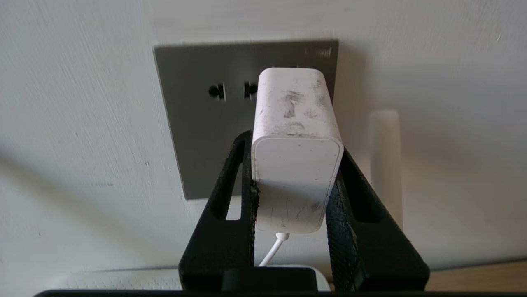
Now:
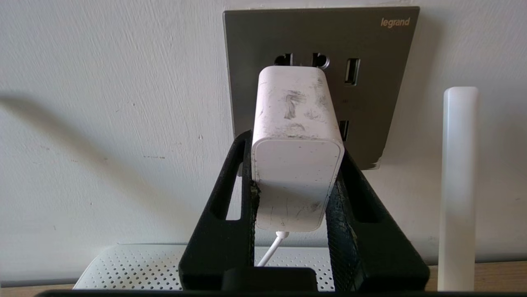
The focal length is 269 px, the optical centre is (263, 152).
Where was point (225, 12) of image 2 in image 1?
[155, 47]
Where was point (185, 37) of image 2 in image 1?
[121, 70]
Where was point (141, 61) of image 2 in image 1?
[80, 93]
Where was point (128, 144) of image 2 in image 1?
[74, 173]
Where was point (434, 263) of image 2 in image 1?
hidden
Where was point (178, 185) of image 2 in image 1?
[129, 210]
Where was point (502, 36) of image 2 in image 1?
[419, 63]
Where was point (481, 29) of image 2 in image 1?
[400, 57]
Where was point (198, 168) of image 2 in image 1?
[148, 193]
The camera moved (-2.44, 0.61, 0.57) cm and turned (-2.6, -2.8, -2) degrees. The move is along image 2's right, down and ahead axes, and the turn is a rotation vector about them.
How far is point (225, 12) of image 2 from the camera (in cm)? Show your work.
In image 1: (155, 47)
Lens distortion: small
Without the rotation = (155, 47) rotated by (2.6, 2.8, 2) degrees = (172, 31)
Shift in x = 172 - 225 = -53 px
Pixels from centre = 172 - 263 = -91 px
Depth = (focal length × move right - pixels from centre × move ahead) / shift = (269 × (-2.44) - (-91) × 0.57) / (-53) = (-656.36 - (-51.87)) / (-53) = -604.49 / (-53) = 11.4 cm
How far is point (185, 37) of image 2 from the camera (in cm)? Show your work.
In image 1: (121, 70)
Lens distortion: small
Without the rotation = (121, 70) rotated by (2.6, 2.8, 2) degrees = (138, 54)
Shift in x = 138 - 185 = -47 px
Pixels from centre = 138 - 263 = -125 px
Depth = (focal length × move right - pixels from centre × move ahead) / shift = (269 × (-2.44) - (-125) × 0.57) / (-47) = (-656.36 - (-71.25)) / (-47) = -585.11 / (-47) = 12.4 cm
